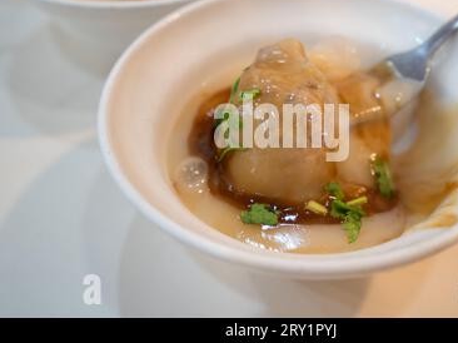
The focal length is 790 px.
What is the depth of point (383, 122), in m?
0.25
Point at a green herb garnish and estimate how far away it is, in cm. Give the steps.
Pixel: (347, 210)
Edge pixels: (332, 182), (357, 239)
Size in pixels = √((357 − 332)² + (239 − 182)²) = 62 px
Physical size ≈ 1.8 cm
Depth = focal length × physical size ÷ size in pixels = 790 × 1.8 ÷ 62 = 22.9 cm
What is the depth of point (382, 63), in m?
0.26
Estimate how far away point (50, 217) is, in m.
0.24
